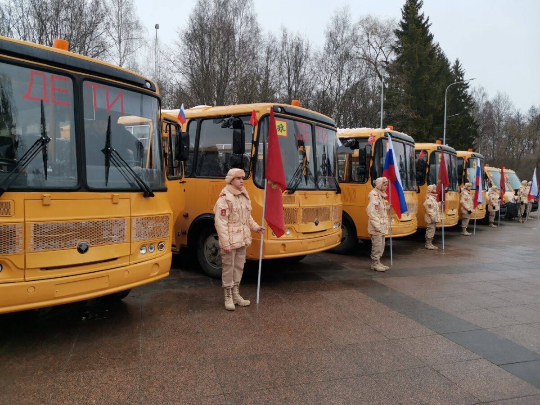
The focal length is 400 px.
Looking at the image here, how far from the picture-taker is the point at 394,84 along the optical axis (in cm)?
3669

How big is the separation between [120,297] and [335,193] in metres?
4.37

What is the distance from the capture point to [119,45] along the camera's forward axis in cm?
2494

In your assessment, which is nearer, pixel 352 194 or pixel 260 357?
pixel 260 357

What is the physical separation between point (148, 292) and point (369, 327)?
3.43m

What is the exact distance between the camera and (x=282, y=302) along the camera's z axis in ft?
20.1

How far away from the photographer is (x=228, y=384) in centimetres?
366

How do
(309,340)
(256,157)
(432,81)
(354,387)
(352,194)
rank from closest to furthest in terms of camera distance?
(354,387) < (309,340) < (256,157) < (352,194) < (432,81)

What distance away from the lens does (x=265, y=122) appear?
22.0 ft

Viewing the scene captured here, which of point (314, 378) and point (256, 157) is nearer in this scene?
point (314, 378)

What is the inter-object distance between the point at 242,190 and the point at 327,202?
2.45 m

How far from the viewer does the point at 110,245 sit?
4402 millimetres

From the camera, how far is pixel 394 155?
999 cm

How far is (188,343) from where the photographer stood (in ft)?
14.8

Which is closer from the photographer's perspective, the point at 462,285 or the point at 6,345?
the point at 6,345

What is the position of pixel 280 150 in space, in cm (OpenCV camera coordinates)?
(18, -86, 658)

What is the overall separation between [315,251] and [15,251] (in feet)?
15.5

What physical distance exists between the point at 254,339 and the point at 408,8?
44.0 meters

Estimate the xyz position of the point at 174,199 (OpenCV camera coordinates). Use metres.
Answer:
(-1.85, -0.07, 7.71)

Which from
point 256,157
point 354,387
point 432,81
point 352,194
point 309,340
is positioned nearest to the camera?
point 354,387

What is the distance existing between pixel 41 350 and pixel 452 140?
46438mm

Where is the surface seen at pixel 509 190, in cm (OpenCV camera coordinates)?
(1227, -61, 2036)

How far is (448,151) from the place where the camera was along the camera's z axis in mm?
13406
